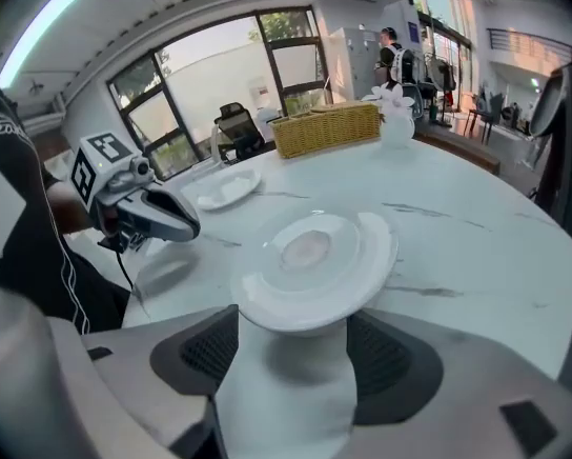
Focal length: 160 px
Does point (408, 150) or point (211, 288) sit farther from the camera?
point (408, 150)
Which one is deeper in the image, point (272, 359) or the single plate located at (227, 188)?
single plate located at (227, 188)
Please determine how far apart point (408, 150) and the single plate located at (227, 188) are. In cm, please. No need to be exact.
45
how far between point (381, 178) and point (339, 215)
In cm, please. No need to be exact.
13
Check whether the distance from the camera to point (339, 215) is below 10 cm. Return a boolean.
False
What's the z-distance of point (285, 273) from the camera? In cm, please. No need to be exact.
15
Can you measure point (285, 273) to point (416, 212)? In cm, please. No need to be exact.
19
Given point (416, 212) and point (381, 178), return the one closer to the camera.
point (416, 212)
